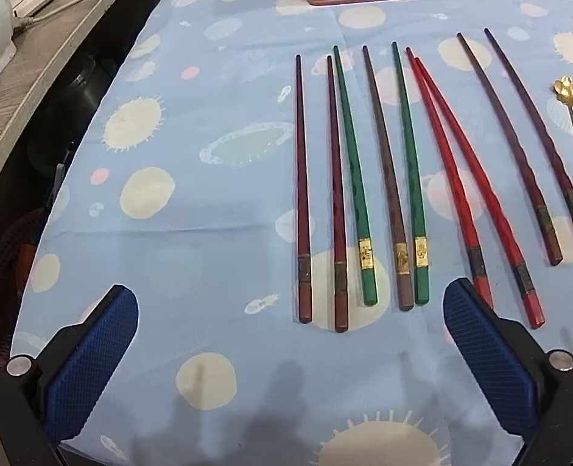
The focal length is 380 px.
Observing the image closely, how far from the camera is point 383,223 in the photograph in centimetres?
22.4

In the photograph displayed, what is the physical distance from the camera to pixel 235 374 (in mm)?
196

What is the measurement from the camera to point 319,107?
0.282m

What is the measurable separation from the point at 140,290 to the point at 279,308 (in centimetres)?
9.3

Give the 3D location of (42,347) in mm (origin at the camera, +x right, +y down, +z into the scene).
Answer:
(-174, 90, 220)

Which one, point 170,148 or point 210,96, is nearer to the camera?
point 170,148

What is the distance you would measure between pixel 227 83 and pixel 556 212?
0.952ft

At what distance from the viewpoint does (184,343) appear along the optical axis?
20.9cm

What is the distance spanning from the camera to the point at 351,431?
0.560ft

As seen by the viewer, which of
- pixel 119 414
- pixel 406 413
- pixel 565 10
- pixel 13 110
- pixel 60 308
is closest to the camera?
pixel 406 413

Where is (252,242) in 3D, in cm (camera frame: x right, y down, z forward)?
(-2.1, 0.6, 23.5)

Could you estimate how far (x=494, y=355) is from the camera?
0.080 m

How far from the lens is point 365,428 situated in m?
0.170

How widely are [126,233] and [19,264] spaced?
0.286 meters

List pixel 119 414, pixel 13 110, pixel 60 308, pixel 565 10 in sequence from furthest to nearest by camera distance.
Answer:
pixel 565 10 > pixel 13 110 > pixel 60 308 > pixel 119 414

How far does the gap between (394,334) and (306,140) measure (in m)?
0.151

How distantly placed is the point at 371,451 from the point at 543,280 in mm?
136

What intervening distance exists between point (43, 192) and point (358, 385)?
24.94 inches

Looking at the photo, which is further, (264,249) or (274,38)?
(274,38)

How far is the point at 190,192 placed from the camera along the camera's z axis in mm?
264

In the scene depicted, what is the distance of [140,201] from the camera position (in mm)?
268

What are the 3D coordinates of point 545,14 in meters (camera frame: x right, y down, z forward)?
(0.301, -0.234, 0.296)

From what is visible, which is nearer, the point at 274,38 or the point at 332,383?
the point at 332,383
